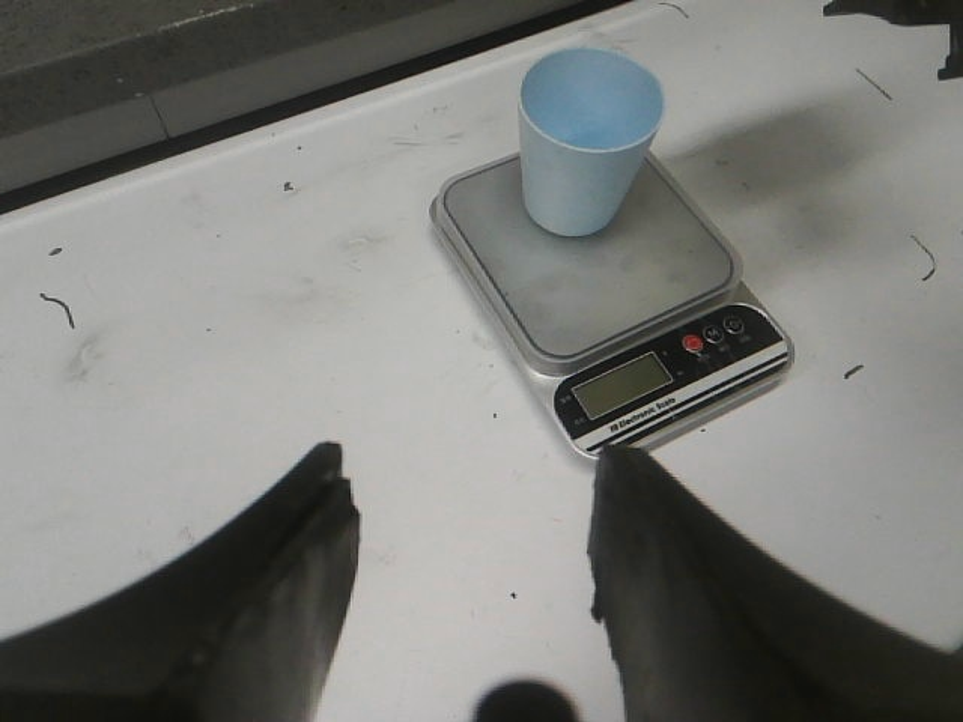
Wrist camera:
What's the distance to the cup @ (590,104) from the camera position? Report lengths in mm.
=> ~416 mm
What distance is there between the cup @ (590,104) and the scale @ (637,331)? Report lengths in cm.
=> ~13.0 cm
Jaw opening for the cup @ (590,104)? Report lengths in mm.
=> ~67 mm
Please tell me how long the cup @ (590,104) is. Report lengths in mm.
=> ~99 mm
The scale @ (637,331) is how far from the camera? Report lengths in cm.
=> ~40.7 cm
